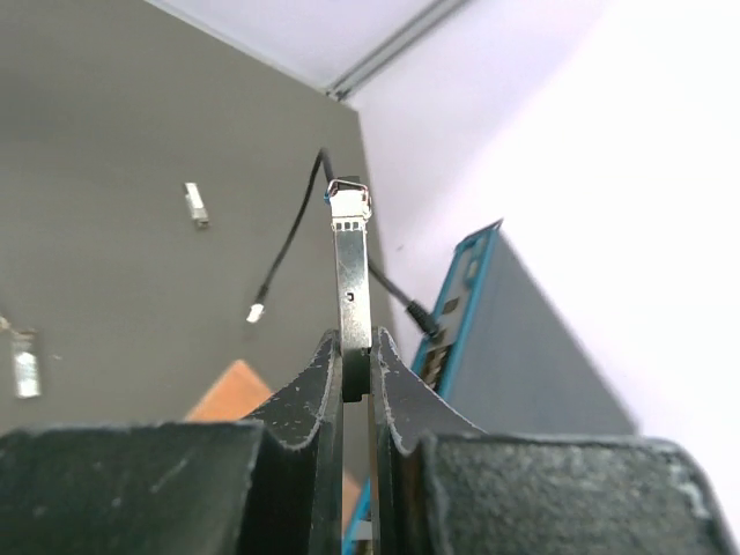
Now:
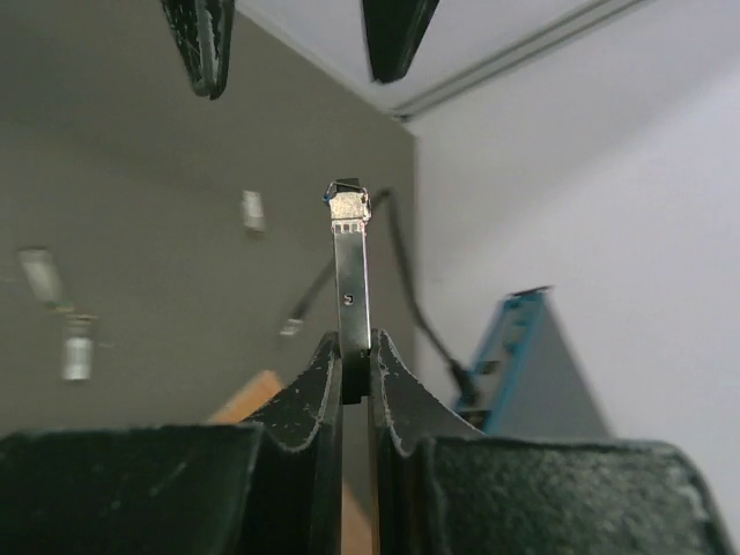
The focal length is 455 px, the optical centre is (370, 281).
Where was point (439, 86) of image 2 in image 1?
[370, 55]
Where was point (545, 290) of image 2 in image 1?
[497, 225]
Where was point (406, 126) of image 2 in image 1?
[345, 102]
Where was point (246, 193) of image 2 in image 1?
[188, 185]
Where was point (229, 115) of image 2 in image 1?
[154, 108]
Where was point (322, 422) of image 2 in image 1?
on the gripper
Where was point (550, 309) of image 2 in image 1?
[503, 239]
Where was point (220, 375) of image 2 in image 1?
[187, 371]
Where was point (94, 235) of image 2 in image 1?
[24, 245]
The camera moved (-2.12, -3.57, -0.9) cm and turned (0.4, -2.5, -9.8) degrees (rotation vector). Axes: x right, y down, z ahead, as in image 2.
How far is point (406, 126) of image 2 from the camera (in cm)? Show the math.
Same point in image 1: (345, 102)
Lens distortion: small
Without the rotation = (345, 102) rotated by (-0.4, 2.5, 9.8) degrees = (395, 106)
Shift in y = 106 - 126 = -20 px
Pixels from centre = 106 - 281 = -175 px
Depth = (focal length · move down - pixels from centre · move ahead) / shift = (455 · (-3.57) - (-175) · (-0.9)) / (-20) = (-1624.35 - 157.5) / (-20) = -1781.85 / (-20) = 89.1 cm
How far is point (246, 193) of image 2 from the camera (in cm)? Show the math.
Same point in image 1: (188, 185)
Lens distortion: small
Without the rotation = (188, 185) rotated by (-0.4, 2.5, 9.8) degrees = (229, 162)
Shift in y = 162 - 193 = -31 px
Pixels from centre = 162 - 281 = -119 px
Depth = (focal length · move down - pixels from centre · move ahead) / shift = (455 · (-3.57) - (-119) · (-0.9)) / (-31) = (-1624.35 - 107.1) / (-31) = -1731.45 / (-31) = 55.9 cm
